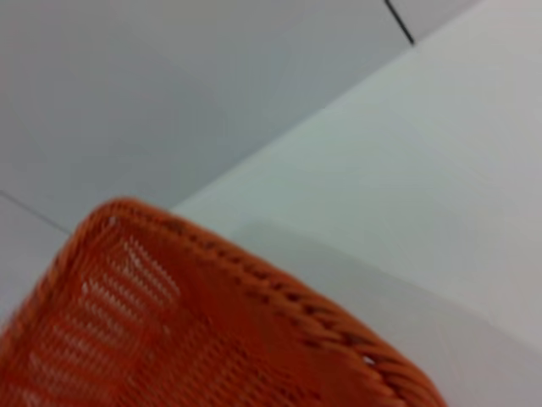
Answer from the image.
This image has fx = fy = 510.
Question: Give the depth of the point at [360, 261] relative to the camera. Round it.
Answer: Approximately 31cm

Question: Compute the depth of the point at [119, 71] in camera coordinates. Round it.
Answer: Approximately 34cm

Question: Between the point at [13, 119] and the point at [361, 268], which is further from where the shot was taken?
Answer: The point at [13, 119]

